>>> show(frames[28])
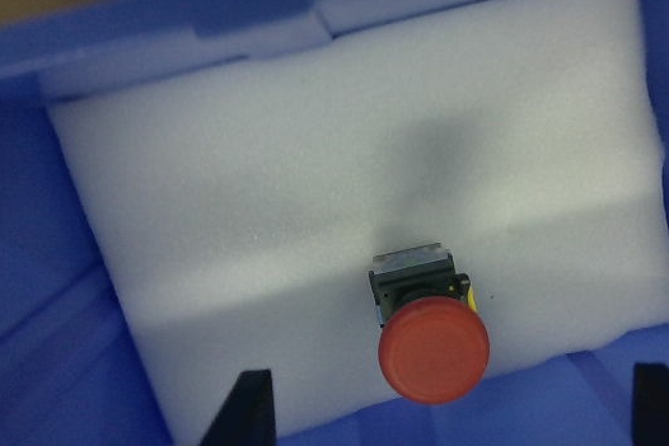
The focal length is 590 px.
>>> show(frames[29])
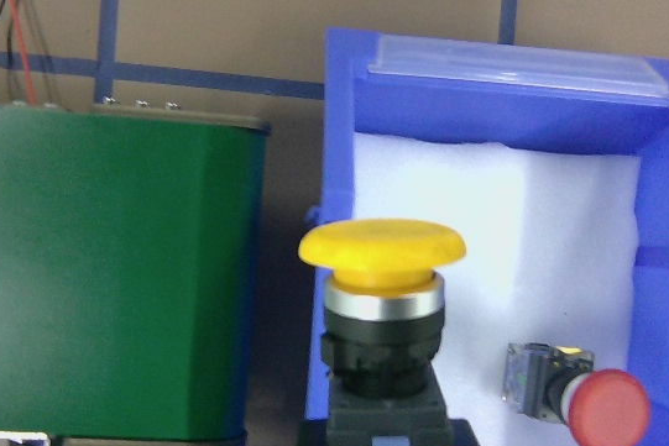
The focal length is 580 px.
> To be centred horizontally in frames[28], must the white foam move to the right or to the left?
left
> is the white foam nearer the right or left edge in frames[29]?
right
